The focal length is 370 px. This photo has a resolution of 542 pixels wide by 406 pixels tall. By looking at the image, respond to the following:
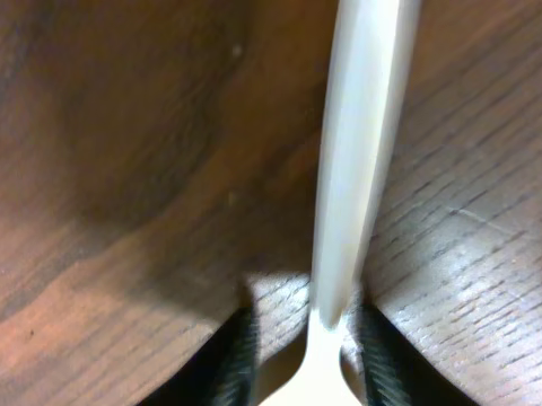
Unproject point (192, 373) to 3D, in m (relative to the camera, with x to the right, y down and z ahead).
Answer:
(-0.013, 0.028, 0.062)

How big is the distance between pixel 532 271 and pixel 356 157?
0.181ft

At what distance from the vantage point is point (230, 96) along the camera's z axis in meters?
0.074

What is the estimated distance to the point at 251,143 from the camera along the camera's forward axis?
0.255ft

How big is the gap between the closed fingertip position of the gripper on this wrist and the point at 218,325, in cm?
2.2

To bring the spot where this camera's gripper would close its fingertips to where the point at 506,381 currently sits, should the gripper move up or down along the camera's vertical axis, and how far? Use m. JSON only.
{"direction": "down", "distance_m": 0.018}

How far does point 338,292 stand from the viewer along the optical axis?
88 millimetres

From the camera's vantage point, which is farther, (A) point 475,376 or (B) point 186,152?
(A) point 475,376

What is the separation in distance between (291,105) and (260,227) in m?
0.029

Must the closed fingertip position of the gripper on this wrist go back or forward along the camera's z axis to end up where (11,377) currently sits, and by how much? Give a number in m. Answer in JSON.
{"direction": "forward", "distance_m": 0.021}

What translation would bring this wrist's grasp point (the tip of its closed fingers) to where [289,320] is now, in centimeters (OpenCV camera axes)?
(-0.3, -0.3, 0.2)

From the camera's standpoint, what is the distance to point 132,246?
0.092m

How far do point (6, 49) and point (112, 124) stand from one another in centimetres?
2.3

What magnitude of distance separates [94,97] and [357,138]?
0.054m

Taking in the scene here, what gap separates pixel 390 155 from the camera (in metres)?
0.075

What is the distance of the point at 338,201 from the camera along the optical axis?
0.253 ft

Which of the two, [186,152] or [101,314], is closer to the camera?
[186,152]

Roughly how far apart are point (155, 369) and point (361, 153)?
8.6cm

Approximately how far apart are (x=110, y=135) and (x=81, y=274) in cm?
3.9

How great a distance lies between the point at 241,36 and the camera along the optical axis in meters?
0.069

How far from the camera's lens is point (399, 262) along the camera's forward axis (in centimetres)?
8.7

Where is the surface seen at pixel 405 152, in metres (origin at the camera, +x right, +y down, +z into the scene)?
(0.029, -0.011, 0.076)

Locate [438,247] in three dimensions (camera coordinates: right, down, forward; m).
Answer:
(0.040, 0.011, 0.084)

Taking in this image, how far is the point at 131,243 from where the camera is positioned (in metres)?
0.091
